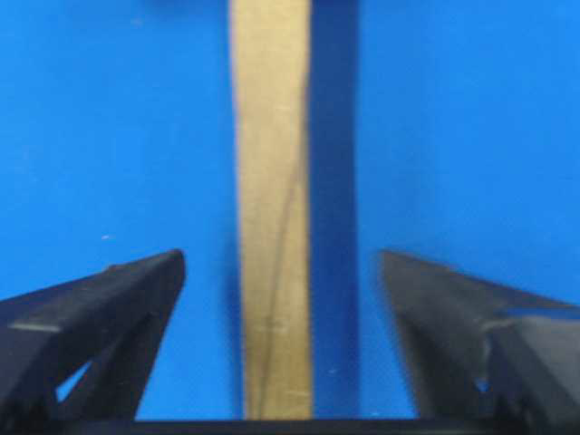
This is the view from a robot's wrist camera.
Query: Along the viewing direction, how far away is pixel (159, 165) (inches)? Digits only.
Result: 7.3
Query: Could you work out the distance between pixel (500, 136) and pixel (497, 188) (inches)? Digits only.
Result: 0.6
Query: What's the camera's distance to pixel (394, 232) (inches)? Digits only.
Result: 6.9
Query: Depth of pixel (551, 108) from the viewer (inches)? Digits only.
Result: 6.9
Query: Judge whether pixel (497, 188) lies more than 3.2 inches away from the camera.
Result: Yes
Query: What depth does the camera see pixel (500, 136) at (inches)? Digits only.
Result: 6.9
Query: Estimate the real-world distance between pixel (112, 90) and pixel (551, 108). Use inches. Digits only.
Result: 5.3
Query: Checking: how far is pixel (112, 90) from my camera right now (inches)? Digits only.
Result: 7.5
